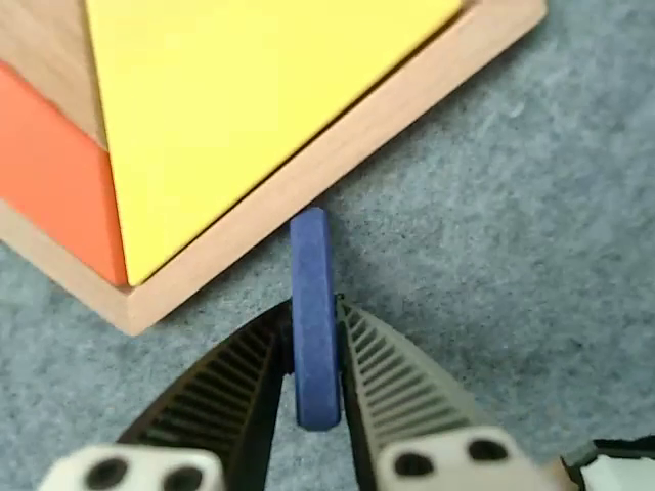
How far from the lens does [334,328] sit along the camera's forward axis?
0.11m

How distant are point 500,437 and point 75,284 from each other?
0.328 feet

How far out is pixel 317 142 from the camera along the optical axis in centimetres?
9.7

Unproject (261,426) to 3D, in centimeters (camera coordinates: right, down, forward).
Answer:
(-1.3, 3.7, 9.6)

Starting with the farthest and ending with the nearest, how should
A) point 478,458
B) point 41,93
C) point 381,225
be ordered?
point 381,225
point 41,93
point 478,458

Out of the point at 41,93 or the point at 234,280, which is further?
the point at 234,280

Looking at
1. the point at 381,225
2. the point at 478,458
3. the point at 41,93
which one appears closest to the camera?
the point at 478,458

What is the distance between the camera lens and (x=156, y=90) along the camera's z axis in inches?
3.64

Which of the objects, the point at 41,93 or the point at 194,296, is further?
the point at 194,296

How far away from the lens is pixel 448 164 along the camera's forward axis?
0.359 ft

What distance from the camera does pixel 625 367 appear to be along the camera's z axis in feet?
0.46

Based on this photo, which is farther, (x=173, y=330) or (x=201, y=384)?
(x=173, y=330)

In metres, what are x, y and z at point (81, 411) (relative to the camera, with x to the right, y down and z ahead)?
(-0.077, 0.052, 0.147)

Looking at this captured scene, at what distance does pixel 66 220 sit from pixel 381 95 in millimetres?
75

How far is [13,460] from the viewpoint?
158mm

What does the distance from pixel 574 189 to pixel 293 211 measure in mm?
68

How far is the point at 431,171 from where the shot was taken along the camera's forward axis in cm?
11.0

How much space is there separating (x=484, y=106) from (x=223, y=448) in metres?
0.09

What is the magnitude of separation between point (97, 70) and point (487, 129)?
83 millimetres

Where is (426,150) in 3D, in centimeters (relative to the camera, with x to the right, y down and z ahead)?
(2.3, -2.2, 10.8)

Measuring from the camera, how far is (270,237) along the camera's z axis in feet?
0.39

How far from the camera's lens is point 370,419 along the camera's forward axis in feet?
0.27

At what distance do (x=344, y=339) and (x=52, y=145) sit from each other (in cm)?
7.6
